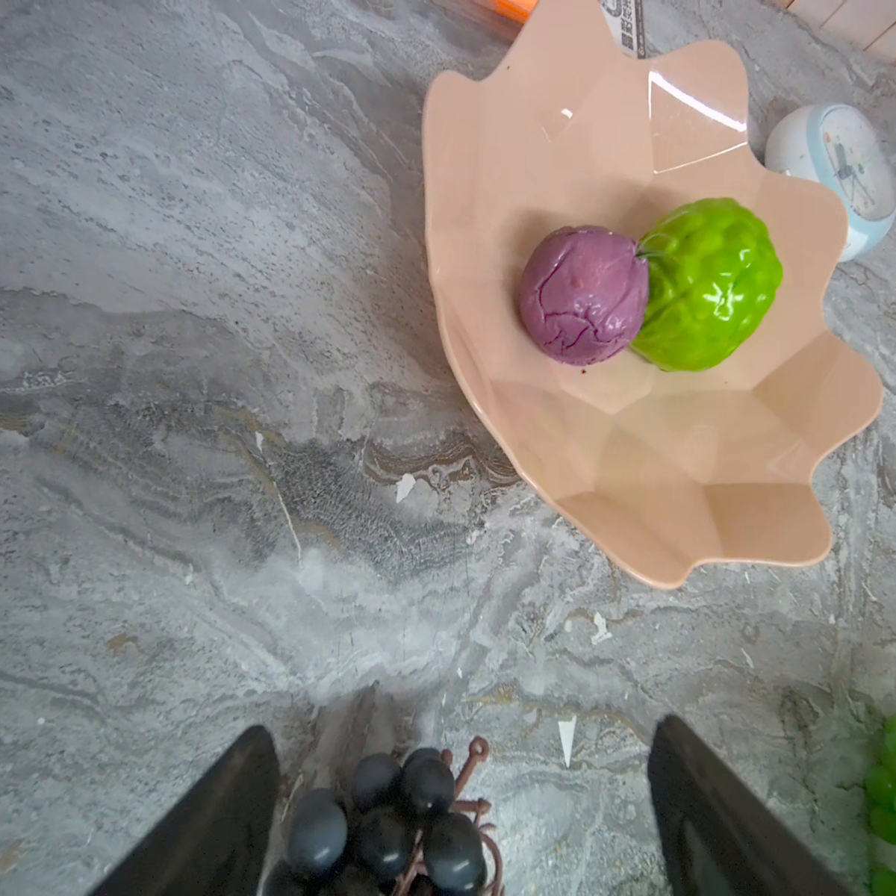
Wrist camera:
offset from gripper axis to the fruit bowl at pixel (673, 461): Right: 11.2 cm; down: 2.9 cm.
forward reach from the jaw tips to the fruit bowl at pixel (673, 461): 17.0 cm.
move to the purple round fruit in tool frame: Right: 5.4 cm; up: 5.4 cm; forward: 15.9 cm.
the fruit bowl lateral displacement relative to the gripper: Right: 11.2 cm.
